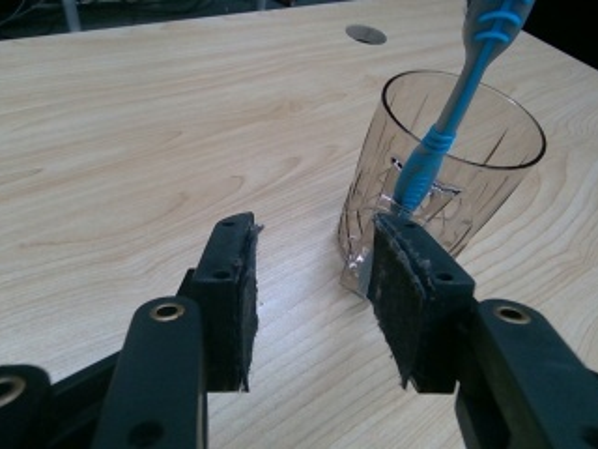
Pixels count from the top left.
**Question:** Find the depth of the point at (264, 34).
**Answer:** Somewhere near 43.4 centimetres.

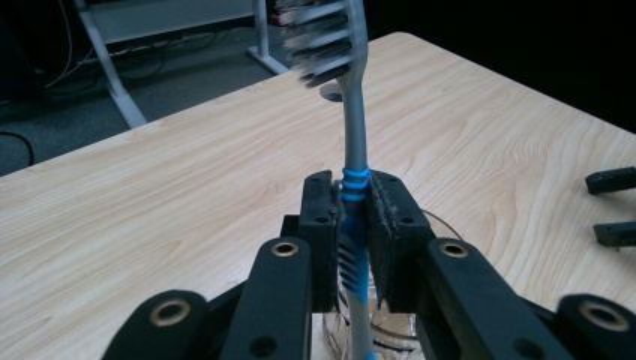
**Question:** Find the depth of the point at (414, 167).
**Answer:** Somewhere near 36.1 centimetres.

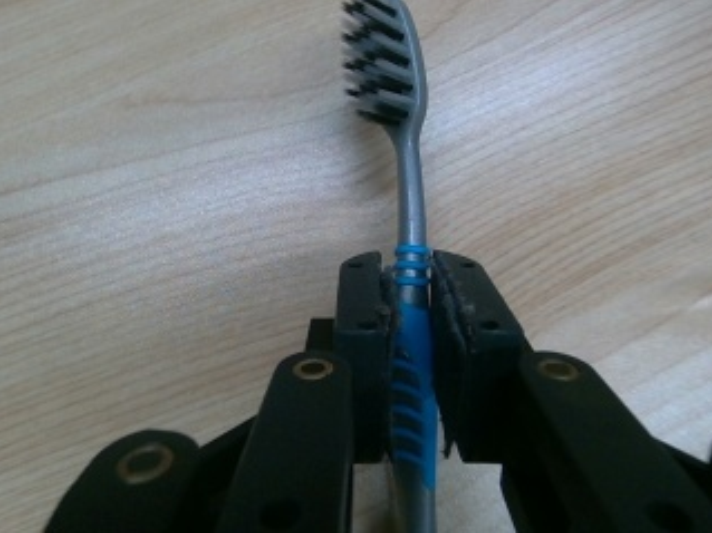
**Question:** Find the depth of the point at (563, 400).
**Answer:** Somewhere near 6.6 centimetres.

